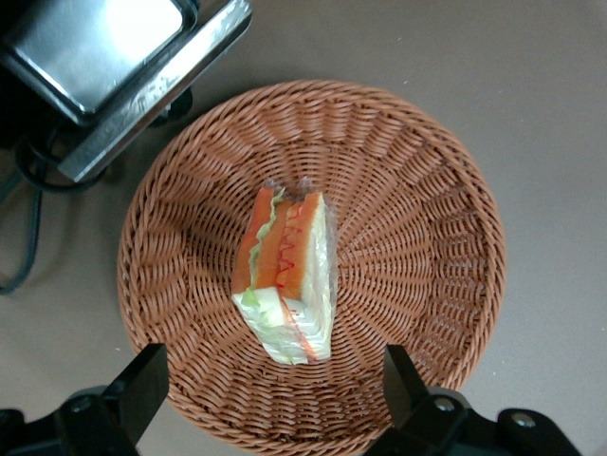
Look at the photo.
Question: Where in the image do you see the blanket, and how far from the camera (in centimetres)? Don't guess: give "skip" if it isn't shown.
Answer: skip

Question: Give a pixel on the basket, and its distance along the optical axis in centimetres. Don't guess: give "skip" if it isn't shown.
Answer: (x=416, y=238), 31.7 cm

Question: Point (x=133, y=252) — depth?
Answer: 26.0 cm

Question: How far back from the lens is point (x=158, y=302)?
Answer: 28.4 cm

